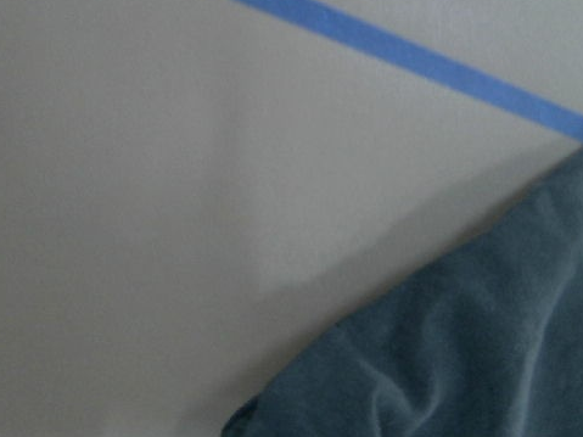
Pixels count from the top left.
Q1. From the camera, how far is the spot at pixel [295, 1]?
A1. Close to 176 millimeters.

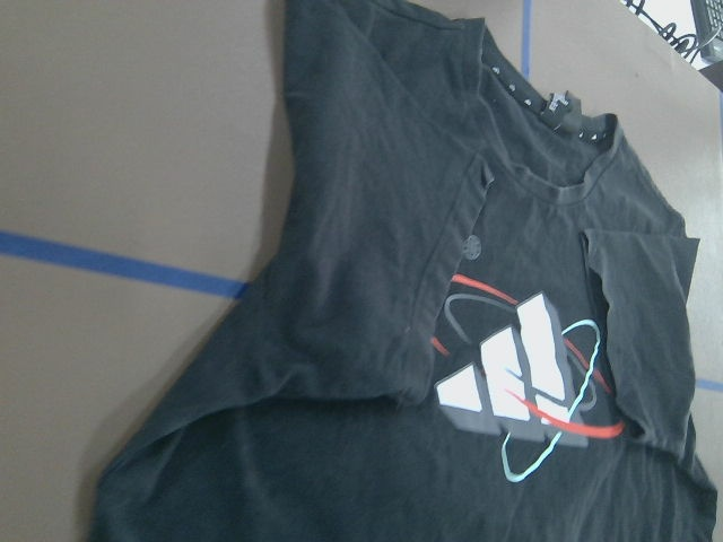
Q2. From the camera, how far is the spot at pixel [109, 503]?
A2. Close to 223 millimeters.

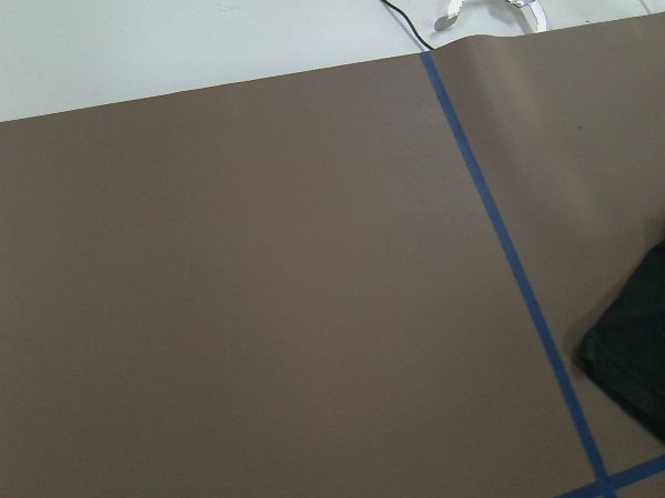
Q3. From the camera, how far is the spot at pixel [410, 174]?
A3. Close to 446 millimeters.

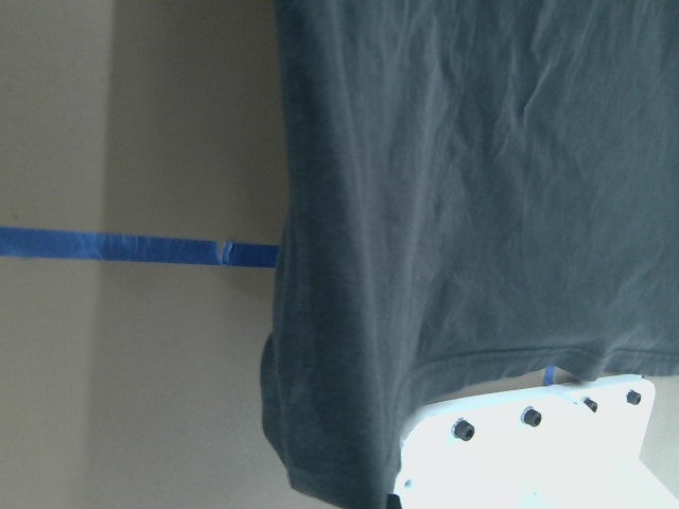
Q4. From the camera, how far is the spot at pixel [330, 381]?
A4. Close to 167 millimeters.

